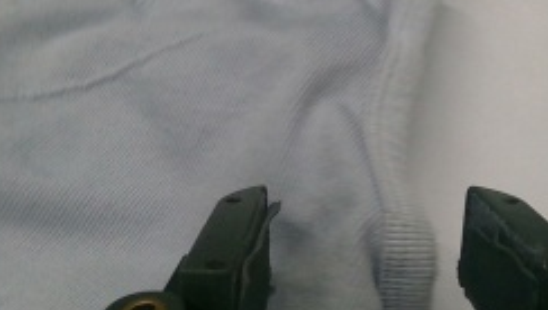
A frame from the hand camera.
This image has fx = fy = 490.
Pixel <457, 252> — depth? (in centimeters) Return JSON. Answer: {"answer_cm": 14.6}
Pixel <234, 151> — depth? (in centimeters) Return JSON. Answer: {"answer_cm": 16.6}
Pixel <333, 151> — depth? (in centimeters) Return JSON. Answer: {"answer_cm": 14.5}
